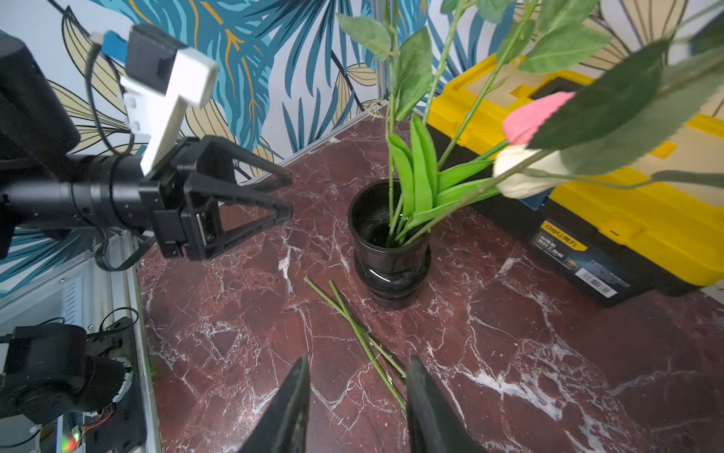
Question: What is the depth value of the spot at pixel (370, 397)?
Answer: Somewhere near 34.1 cm.

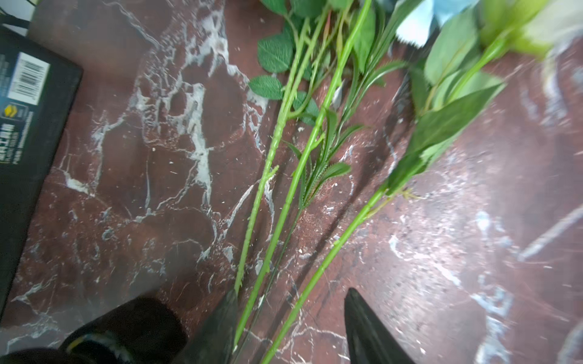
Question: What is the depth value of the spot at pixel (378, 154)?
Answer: Somewhere near 16.7 cm.

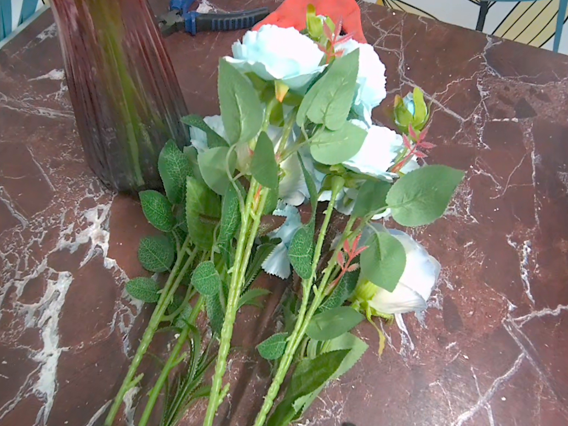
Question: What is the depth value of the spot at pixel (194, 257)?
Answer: Somewhere near 30.0 cm.

